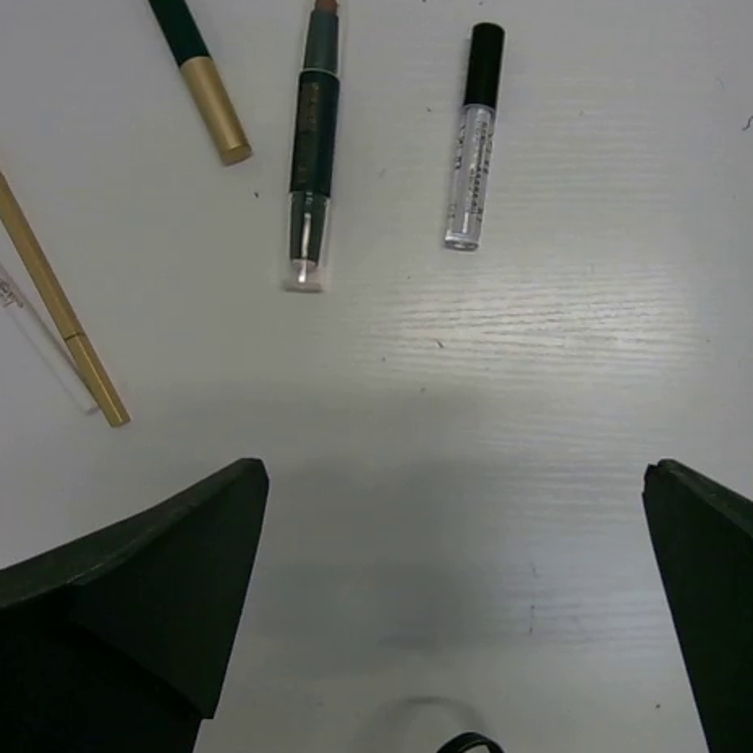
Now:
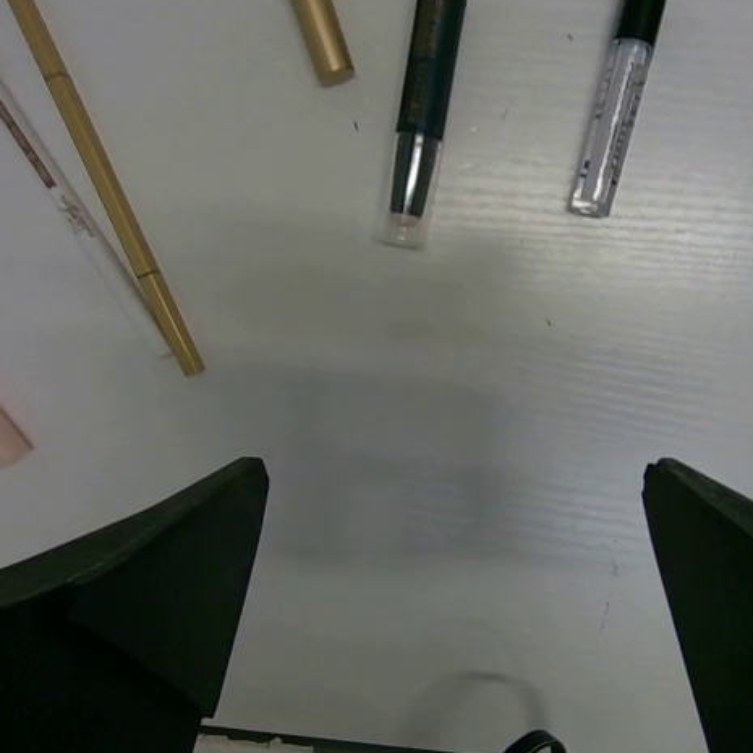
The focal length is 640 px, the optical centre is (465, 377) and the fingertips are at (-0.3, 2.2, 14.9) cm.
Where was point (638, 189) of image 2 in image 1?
[500, 224]
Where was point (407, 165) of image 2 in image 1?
[301, 219]
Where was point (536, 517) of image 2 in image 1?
[463, 541]
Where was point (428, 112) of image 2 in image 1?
[314, 174]
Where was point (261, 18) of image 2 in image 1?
[169, 115]
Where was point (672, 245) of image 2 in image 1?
[537, 267]
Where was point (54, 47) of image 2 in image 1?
out of view
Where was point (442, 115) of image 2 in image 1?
[328, 176]
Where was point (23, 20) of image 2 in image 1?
out of view
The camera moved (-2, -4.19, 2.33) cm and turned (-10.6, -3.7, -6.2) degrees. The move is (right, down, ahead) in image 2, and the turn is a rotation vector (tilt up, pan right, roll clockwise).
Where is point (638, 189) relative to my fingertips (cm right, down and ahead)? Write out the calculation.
Match in image 1: (500, 224)
Lens distortion: small
Without the rotation = (500, 224) rotated by (10.6, 3.7, 6.2) degrees = (570, 98)
Parallax in y = 98 - 189 = -91 px
Pixels from centre = 98 - 377 = -279 px
Depth = (focal length × move down - pixels from centre × move ahead) / parallax = (640 × (-4.19) - (-279) × 2.33) / (-91) = (-2681.6 - (-650.07)) / (-91) = -2031.53 / (-91) = 22.3 cm
Right of the camera = (x - centre x) × depth / focal length = (638 - 465) × 22.3 / 640 = 6.0 cm
Down from the camera = (y - centre y) × depth / focal length = (189 - 377) × 22.3 / 640 = -6.6 cm
From the fingertips = (right, down, depth) - fingertips = (6.0, -6.6, 22.3) - (-0.3, 2.2, 14.9) = (6.3, -8.8, 7.4) cm
Between the fingers? no
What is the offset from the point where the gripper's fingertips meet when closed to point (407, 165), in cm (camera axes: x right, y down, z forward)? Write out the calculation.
Match in image 1: (301, 219)
Lens distortion: small
Without the rotation = (301, 219) rotated by (10.6, 3.7, 6.2) degrees = (360, 73)
Parallax in y = 73 - 165 = -92 px
Pixels from centre = 73 - 377 = -304 px
Depth = (focal length × move down - pixels from centre × move ahead) / parallax = (640 × (-4.19) - (-304) × 2.33) / (-92) = (-2681.6 - (-708.32)) / (-92) = -1973.28 / (-92) = 21.4 cm
Right of the camera = (x - centre x) × depth / focal length = (407 - 465) × 21.4 / 640 = -1.9 cm
Down from the camera = (y - centre y) × depth / focal length = (165 - 377) × 21.4 / 640 = -7.1 cm
From the fingertips = (right, down, depth) - fingertips = (-1.9, -7.1, 21.4) - (-0.3, 2.2, 14.9) = (-1.6, -9.3, 6.5) cm
Between the fingers? no
